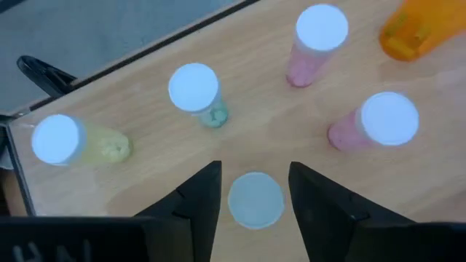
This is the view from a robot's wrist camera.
After mirroring the image left-to-right, would the pink bottle at [321, 33] sit to the left or right of the white cap at [59, 135]? left
If someone pokes the left side of the white cap at [59, 135] from the camera's perspective, does it slide farther or closer with respect to the pink bottle at [321, 33]? closer
When a scanner sweeps this picture from top to bottom, does it reach the pink bottle at [321, 33] later than the white cap at [59, 135]? no
